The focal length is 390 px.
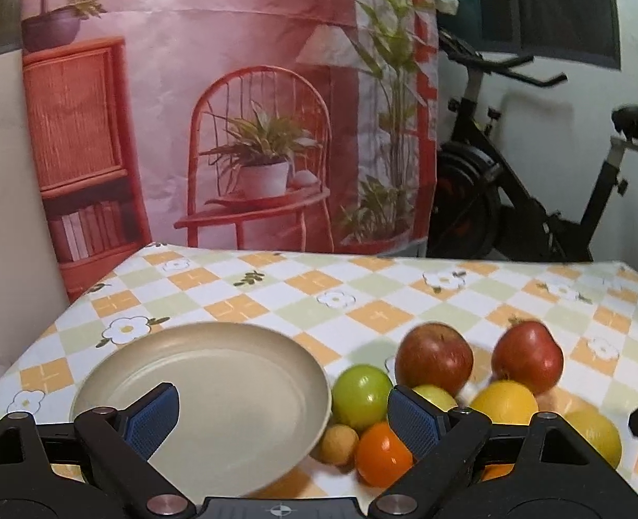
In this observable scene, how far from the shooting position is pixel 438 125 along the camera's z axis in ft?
4.607

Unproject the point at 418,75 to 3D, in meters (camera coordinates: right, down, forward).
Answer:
(0.347, -0.631, 1.201)

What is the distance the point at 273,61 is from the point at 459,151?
0.817m

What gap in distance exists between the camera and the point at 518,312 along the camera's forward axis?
0.421 metres

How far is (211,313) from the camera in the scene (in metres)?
0.419

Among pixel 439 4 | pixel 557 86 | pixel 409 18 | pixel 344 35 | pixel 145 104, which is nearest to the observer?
pixel 145 104

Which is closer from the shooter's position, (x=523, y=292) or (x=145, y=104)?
(x=523, y=292)

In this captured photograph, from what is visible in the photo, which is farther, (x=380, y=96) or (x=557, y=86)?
(x=557, y=86)

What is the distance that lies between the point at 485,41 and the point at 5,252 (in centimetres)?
206.4

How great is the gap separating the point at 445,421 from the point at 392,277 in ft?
1.350

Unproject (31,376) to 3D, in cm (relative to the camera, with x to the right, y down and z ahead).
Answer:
(-28.3, 11.0, 29.6)

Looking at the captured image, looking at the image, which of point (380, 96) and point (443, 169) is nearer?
point (380, 96)

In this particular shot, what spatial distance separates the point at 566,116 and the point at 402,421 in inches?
62.92

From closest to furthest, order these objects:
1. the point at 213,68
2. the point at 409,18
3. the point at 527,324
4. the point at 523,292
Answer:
the point at 527,324
the point at 523,292
the point at 213,68
the point at 409,18

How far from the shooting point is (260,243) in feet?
3.331

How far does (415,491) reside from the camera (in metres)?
0.062

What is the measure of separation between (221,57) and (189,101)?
0.130 metres

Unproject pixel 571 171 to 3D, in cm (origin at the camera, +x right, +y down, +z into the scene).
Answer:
(99.9, -36.9, 128.2)

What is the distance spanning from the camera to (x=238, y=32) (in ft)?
2.587

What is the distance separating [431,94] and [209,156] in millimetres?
854

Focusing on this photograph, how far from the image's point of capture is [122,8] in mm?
604

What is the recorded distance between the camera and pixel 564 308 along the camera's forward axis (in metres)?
0.430

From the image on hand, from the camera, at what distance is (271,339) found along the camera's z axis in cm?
33.5
